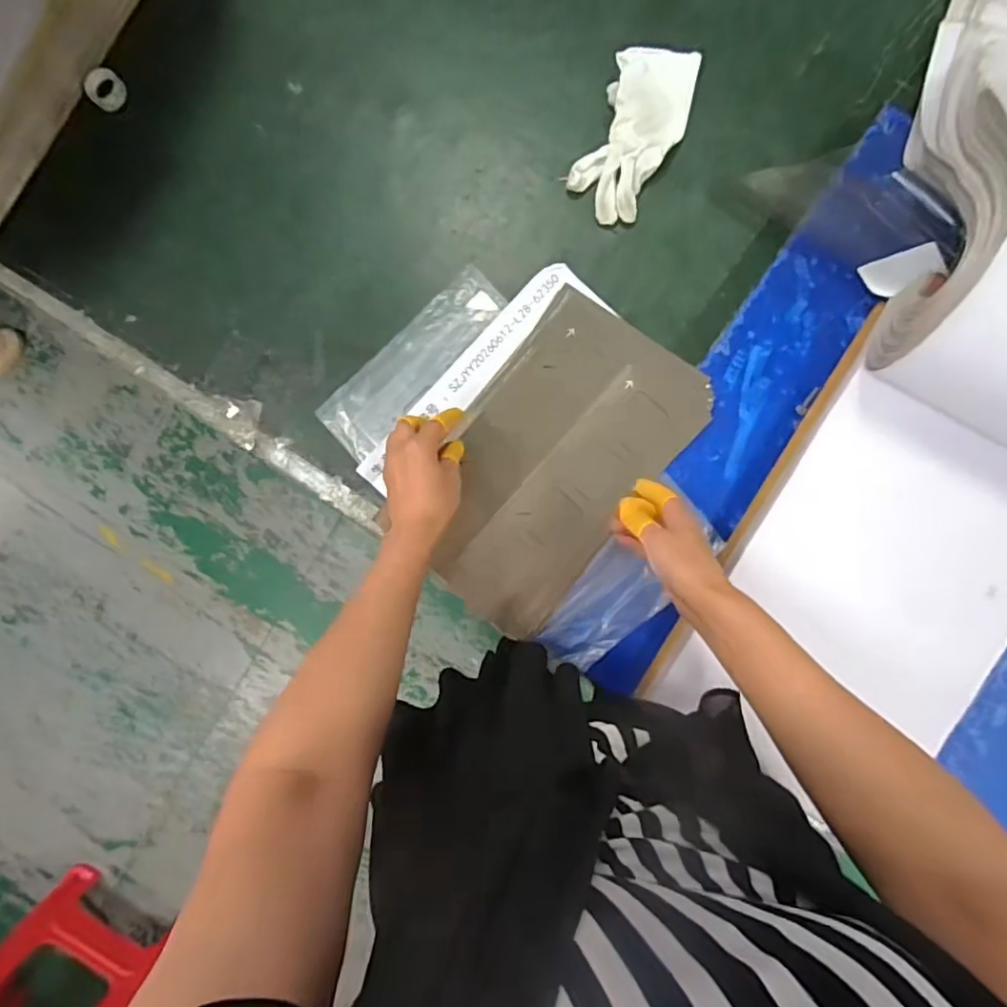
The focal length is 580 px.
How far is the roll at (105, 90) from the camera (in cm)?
60.2
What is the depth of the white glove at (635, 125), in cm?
56.9
